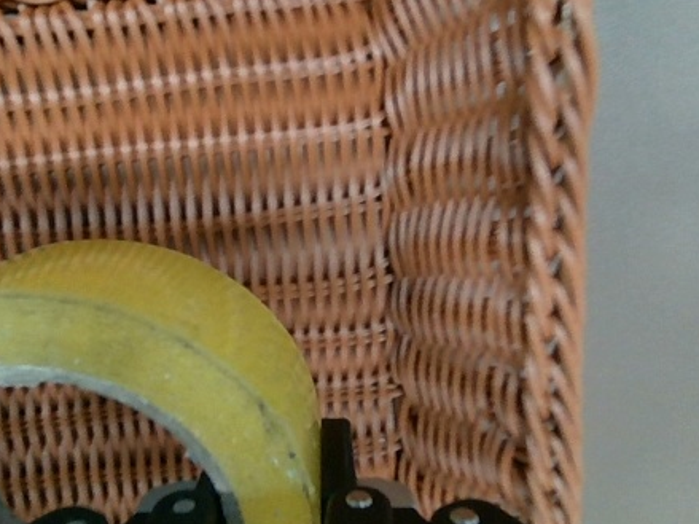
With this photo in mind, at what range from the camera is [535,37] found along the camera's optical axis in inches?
5.59

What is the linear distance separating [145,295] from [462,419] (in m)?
0.114

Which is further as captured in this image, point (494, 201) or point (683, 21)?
point (683, 21)

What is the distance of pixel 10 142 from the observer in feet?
0.604

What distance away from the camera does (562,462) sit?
168 millimetres

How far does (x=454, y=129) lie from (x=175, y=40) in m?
0.089

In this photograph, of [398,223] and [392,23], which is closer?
[392,23]

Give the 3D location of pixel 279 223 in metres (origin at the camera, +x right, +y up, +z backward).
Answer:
(-0.023, 0.013, -0.202)

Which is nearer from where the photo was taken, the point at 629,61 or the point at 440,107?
the point at 440,107

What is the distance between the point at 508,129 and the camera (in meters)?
0.157

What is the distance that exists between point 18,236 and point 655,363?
22.7 centimetres

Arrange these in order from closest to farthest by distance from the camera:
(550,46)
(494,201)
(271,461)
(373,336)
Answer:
(271,461) → (550,46) → (494,201) → (373,336)

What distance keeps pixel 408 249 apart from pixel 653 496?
0.471ft

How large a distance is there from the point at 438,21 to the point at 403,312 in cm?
9.2

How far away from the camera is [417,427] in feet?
0.698

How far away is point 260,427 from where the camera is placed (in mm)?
113

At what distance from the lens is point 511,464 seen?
17.8 cm

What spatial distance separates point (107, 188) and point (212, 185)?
0.109 feet

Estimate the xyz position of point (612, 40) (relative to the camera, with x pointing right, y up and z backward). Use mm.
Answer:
(88, 74, -206)

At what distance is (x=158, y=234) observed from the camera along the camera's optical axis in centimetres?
19.6

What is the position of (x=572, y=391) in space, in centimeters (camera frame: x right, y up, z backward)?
(5.8, -3.3, -16.4)

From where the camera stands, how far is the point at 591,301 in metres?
0.225

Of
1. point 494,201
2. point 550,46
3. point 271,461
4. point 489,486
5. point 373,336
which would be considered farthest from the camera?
point 373,336
